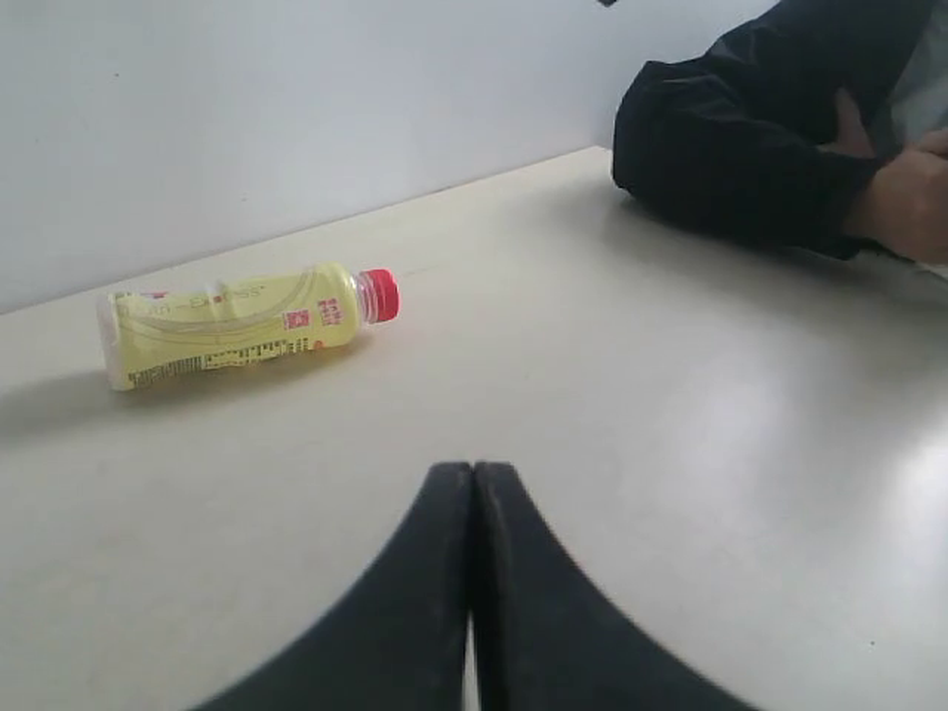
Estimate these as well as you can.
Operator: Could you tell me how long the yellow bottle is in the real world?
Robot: 19.7 cm.
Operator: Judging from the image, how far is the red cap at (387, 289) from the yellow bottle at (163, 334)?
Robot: They're about 15.6 cm apart.
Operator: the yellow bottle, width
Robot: I'd estimate 5.4 cm.
